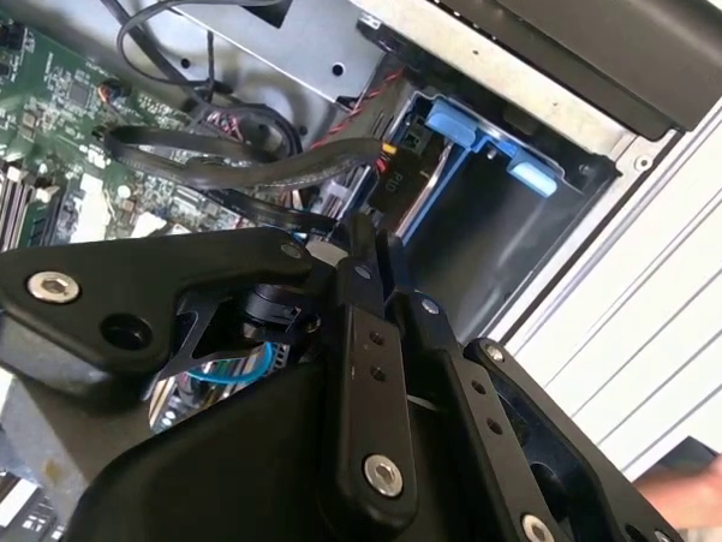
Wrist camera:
- Which object lies further away from the lens, the spot at column 409, row 165 or the spot at column 481, row 283?
- The spot at column 481, row 283.
- Which object lies further away from the lens, the spot at column 630, row 355 or the spot at column 541, row 13?
- The spot at column 630, row 355.
- Which object lies further away from the lens, the spot at column 70, row 430 or the spot at column 47, row 159?
- The spot at column 47, row 159.
- Where along the depth axis is the spot at column 90, row 55, counting from the camera?
- Roughly 287 mm.
- how far apart the spot at column 90, row 55 and the spot at column 481, row 283
- Roughly 272 mm.
- I'd like to know the distance between the spot at column 630, row 355 and the spot at column 47, row 159.
- Roughly 441 mm.
- Quick check: how far is the spot at column 541, row 13 from the spot at column 409, row 165?
- Roughly 59 mm.
